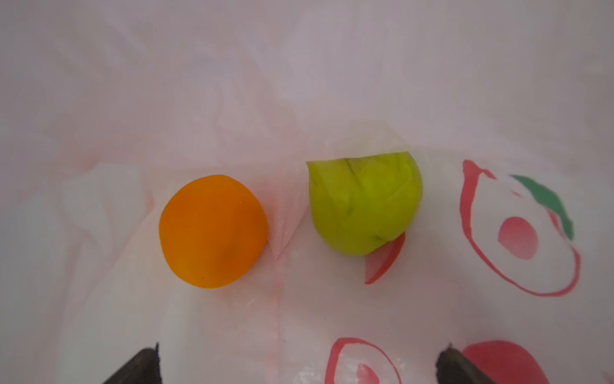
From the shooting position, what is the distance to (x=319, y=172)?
179mm

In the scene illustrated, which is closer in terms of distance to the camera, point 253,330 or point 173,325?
point 253,330

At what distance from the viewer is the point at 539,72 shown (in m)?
0.21

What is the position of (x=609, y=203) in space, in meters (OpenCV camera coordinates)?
(0.166, 0.006, 0.166)

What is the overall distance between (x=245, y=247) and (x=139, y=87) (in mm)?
329

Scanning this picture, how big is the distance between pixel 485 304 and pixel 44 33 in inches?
23.96

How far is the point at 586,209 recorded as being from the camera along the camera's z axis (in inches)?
6.66

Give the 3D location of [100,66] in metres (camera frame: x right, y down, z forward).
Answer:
(-0.302, -0.170, 0.421)

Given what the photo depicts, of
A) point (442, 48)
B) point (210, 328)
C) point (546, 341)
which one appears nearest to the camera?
point (546, 341)

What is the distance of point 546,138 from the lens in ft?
0.63

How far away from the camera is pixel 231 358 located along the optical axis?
0.21m

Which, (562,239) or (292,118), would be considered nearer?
(562,239)

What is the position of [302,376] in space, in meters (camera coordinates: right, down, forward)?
(-0.003, 0.109, 0.181)

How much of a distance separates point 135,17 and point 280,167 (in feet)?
1.13

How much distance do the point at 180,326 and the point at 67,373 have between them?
13.5 cm

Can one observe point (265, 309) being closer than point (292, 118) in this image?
Yes

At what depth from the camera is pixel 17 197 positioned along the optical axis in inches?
16.40

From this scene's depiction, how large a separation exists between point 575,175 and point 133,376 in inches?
9.31

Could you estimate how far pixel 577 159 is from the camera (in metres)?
0.18

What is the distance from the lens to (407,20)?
0.907 ft

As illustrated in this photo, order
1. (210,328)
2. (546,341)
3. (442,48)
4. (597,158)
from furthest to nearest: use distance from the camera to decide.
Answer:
1. (442,48)
2. (210,328)
3. (597,158)
4. (546,341)

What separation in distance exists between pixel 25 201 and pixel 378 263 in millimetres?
511

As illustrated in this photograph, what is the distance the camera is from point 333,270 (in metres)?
0.21
